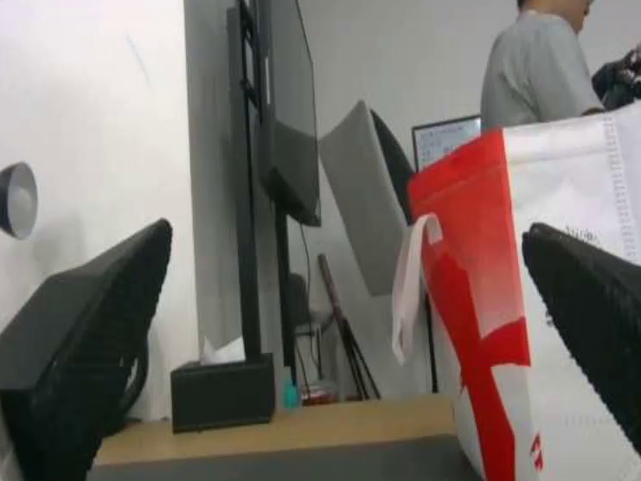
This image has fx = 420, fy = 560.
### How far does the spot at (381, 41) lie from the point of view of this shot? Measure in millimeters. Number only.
3081

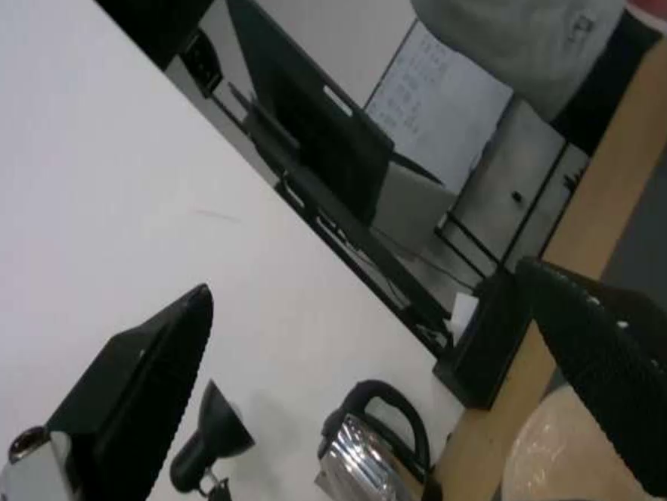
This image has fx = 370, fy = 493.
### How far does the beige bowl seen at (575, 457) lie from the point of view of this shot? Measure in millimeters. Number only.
372

